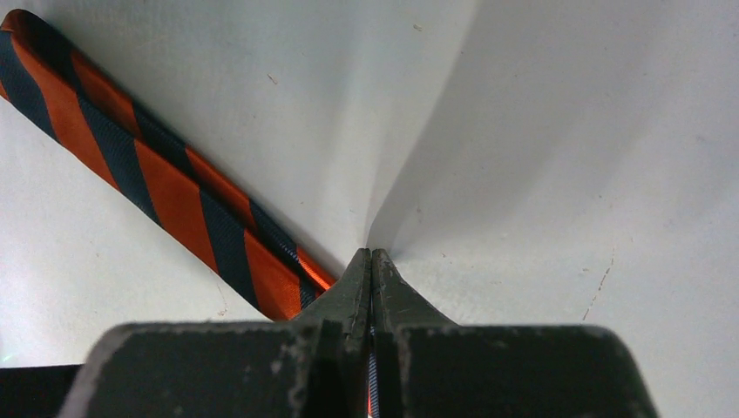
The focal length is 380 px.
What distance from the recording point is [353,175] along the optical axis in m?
0.140

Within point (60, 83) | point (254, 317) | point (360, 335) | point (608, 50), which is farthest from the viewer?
point (254, 317)

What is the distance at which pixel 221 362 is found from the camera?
33 mm

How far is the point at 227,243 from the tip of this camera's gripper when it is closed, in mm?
63

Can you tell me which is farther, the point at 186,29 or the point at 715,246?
the point at 186,29

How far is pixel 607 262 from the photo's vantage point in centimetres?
12.1

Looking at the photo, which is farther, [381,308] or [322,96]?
[322,96]

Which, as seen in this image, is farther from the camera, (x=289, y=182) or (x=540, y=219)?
(x=289, y=182)

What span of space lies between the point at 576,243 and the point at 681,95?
5.0 cm

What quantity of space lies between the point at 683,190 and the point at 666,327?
1.93 inches

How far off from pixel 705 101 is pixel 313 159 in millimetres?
119

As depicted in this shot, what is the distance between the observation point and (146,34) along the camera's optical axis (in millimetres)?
145

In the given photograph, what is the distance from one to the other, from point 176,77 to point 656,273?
0.186 m

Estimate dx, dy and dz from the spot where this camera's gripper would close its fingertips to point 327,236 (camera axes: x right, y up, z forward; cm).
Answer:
(-1.8, 0.7, 0.6)

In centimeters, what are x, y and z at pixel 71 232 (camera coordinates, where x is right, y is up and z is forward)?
(-17.9, -1.4, 22.0)

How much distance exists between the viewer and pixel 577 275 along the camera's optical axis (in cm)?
12.6

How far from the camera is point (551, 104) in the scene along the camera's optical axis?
108 millimetres

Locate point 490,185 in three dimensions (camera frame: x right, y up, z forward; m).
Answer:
(0.039, 0.008, 0.124)

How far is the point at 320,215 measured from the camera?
0.152 m

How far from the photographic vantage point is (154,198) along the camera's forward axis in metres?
0.162

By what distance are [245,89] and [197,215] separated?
5.9cm

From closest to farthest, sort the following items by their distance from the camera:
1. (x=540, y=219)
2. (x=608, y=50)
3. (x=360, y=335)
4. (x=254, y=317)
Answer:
(x=360, y=335), (x=608, y=50), (x=540, y=219), (x=254, y=317)

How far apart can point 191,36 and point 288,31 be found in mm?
42

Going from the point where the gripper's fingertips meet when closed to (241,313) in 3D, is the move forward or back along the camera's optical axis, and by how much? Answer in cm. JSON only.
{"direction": "forward", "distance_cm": 4.6}

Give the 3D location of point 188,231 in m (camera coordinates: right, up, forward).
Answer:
(-0.081, -0.010, 0.165)

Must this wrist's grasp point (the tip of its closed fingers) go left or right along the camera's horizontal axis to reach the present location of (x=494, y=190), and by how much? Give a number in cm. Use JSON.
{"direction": "right", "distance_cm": 4.1}

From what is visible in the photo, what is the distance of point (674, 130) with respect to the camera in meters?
0.101
